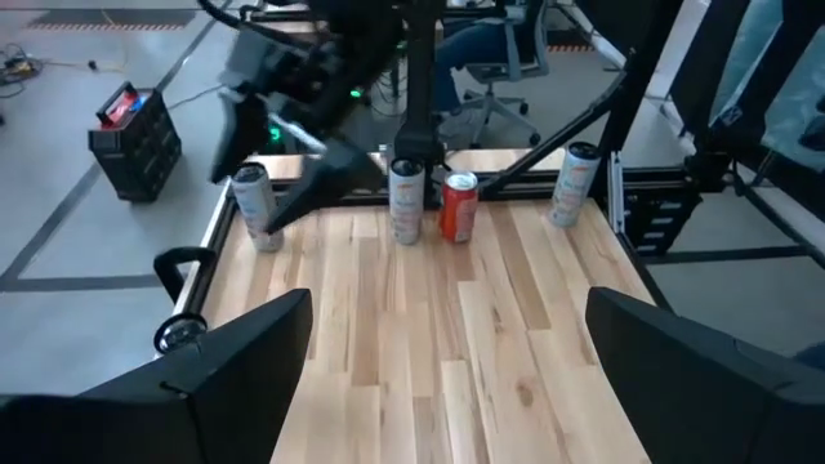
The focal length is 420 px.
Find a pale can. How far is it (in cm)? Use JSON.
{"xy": [580, 166], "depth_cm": 70.4}
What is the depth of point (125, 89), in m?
2.08
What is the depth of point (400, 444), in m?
0.52
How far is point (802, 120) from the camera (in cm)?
195.7
